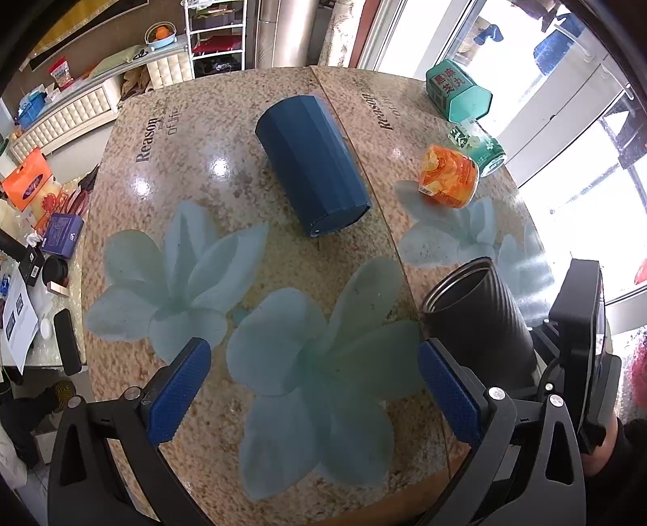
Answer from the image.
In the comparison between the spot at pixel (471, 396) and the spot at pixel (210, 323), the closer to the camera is the spot at pixel (471, 396).
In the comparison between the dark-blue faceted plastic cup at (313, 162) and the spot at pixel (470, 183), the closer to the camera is the dark-blue faceted plastic cup at (313, 162).
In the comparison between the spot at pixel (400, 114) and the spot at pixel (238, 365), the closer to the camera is the spot at pixel (238, 365).
